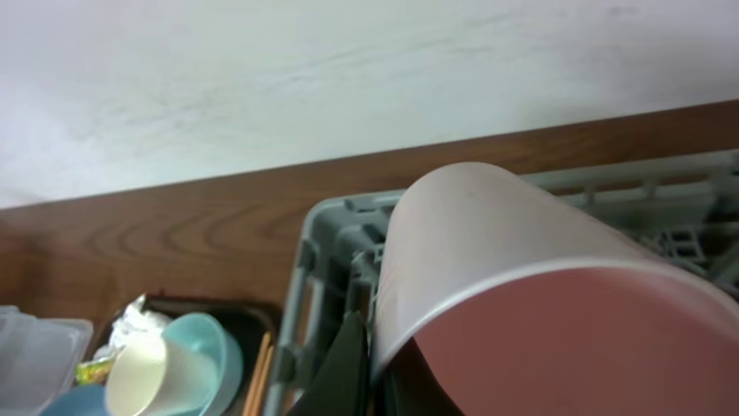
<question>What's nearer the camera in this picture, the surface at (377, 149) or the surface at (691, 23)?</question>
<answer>The surface at (691, 23)</answer>
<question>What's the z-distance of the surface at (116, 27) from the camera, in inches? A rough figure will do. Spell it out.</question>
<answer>Fifteen inches</answer>
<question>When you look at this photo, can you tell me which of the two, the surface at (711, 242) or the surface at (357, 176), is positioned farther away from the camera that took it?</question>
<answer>The surface at (357, 176)</answer>
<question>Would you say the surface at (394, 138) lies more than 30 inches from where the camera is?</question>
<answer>No</answer>
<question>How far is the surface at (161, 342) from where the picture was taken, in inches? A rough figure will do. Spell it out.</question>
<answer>Fourteen inches</answer>
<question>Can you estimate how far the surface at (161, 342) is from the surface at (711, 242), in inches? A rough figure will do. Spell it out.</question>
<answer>Twenty inches</answer>
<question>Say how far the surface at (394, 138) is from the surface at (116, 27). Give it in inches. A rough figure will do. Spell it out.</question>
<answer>Thirteen inches</answer>
